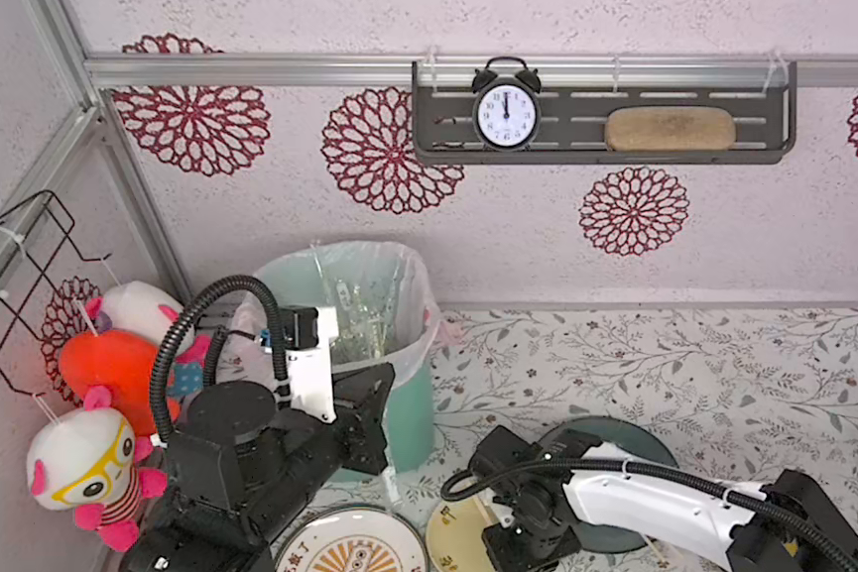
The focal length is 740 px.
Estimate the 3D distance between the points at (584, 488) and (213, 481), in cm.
31.6
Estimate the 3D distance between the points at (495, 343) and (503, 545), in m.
0.444
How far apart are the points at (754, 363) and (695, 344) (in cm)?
9.5
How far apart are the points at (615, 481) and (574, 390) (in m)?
0.502
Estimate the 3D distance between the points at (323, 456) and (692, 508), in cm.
29.2
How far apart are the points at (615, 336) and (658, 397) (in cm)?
13.6
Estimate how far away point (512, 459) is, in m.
0.759
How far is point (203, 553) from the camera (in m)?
0.487
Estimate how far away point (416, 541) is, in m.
0.946
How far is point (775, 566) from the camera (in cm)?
51.4
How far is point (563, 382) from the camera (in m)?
1.147
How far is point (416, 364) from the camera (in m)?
0.844
